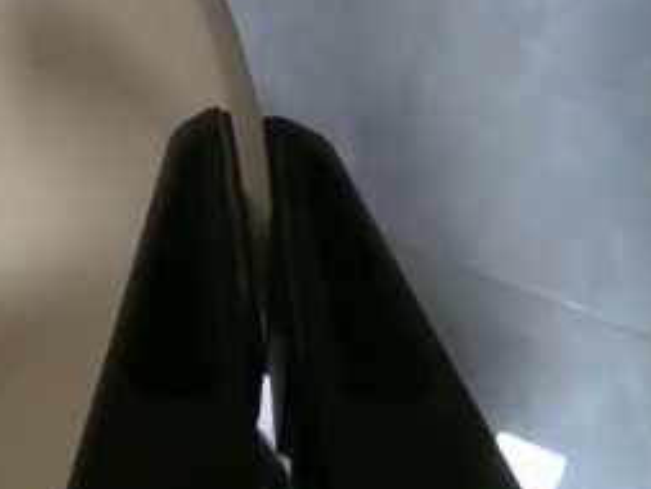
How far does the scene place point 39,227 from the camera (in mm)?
146

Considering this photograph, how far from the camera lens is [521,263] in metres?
0.666

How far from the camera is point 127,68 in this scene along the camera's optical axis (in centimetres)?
13.2

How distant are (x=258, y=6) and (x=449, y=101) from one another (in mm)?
163

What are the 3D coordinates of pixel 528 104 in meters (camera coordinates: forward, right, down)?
(0.642, 0.147, -0.105)

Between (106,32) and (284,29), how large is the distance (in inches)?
20.86

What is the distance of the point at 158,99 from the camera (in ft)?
0.433

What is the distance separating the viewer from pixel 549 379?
0.681 m

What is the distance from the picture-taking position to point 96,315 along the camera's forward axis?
5.64 inches

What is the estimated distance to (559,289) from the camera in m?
0.667

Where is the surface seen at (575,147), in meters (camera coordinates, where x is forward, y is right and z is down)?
(0.645, 0.179, -0.073)

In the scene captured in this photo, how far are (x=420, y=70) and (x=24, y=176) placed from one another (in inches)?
20.79

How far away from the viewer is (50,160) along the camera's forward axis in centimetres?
14.3

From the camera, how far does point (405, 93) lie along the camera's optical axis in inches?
25.51

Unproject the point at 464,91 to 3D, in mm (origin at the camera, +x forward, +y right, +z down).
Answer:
(644, 101, -116)
